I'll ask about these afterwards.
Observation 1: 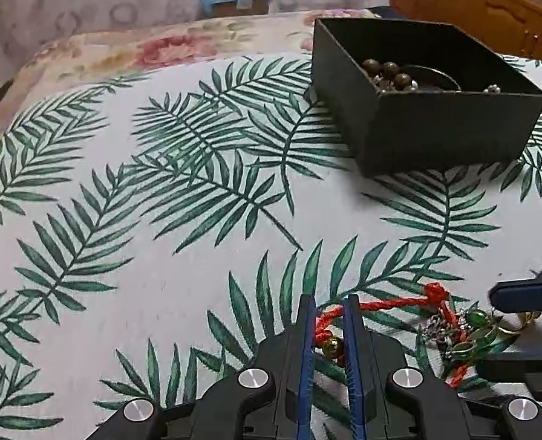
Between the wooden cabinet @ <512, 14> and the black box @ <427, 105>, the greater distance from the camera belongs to the wooden cabinet.
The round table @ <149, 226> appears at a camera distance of 7.5 in.
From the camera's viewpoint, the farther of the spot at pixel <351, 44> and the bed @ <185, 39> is the bed @ <185, 39>.
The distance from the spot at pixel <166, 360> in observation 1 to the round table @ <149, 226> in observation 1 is 3.0 in.
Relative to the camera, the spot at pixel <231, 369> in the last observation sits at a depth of 5.4 in.
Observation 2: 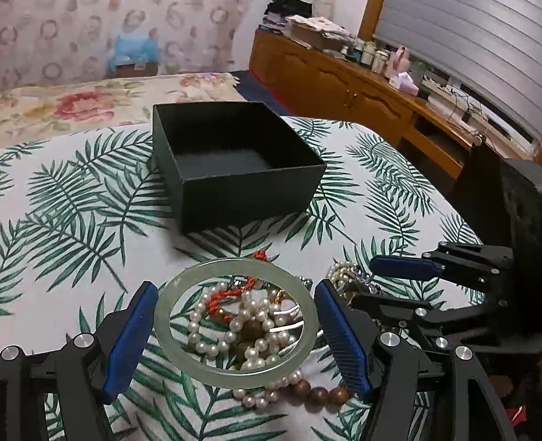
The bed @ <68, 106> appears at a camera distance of 32.2 in.
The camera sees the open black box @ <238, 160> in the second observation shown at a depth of 11.8 in.
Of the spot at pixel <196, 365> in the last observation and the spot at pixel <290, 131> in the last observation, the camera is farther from the spot at pixel <290, 131> in the last observation.
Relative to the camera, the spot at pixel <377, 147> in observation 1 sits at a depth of 7.6 in.
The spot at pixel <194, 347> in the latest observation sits 6.1 in from the camera.
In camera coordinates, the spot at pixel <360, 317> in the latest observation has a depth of 3.6 in.
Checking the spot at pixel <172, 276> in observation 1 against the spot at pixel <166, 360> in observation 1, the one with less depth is the spot at pixel <166, 360> in observation 1.
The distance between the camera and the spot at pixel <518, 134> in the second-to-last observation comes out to 8.0 in.
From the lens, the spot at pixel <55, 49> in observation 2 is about 45.6 in away.
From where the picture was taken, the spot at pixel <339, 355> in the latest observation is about 3.5 in away.
